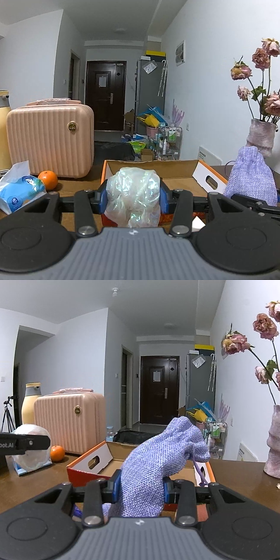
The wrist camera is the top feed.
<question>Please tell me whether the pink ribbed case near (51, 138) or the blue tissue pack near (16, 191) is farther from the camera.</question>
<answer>Probably the pink ribbed case.</answer>
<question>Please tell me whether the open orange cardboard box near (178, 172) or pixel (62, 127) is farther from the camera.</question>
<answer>Probably the open orange cardboard box near (178, 172).</answer>
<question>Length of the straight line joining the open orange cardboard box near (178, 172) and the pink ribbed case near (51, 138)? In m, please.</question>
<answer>Just about 0.431 m.</answer>
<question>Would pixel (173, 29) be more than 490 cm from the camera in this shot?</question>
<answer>no</answer>
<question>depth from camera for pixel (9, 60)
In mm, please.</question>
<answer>Maybe 1994 mm.</answer>
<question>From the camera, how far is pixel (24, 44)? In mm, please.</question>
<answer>I'd say 1977 mm.</answer>
